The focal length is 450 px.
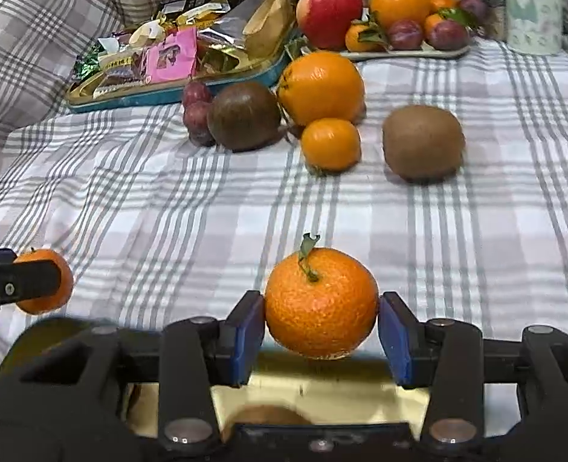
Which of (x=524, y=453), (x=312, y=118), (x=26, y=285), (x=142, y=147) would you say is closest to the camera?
(x=524, y=453)

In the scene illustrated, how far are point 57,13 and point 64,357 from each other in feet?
2.120

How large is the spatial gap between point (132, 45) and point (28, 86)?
0.153m

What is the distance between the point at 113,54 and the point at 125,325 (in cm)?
37.2

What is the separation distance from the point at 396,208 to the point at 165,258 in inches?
6.82

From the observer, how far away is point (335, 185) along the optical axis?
0.339m

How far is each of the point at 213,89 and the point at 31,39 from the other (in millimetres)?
304

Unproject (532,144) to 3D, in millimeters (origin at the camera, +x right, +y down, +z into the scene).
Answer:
(191, -65, 307)

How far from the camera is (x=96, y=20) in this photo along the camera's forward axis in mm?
605

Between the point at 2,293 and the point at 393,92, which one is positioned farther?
the point at 393,92

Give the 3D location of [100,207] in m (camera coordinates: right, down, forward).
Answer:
(-0.168, -0.019, 0.389)

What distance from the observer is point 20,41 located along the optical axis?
500 mm

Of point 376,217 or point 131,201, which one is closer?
point 376,217

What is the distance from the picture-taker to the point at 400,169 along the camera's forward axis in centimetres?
31.0

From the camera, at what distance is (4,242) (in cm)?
39.8

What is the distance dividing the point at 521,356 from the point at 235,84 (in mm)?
336

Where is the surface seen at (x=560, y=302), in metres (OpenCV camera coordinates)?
(0.159, 0.045, 0.225)

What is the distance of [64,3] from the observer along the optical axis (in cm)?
55.5

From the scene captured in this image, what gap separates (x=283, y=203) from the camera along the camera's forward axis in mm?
340

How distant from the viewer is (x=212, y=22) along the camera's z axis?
52.1 centimetres

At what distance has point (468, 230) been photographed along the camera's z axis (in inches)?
10.98

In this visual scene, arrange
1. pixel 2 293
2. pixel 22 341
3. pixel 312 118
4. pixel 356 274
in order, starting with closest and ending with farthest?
pixel 356 274
pixel 2 293
pixel 22 341
pixel 312 118

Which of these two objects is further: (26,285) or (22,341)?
(22,341)
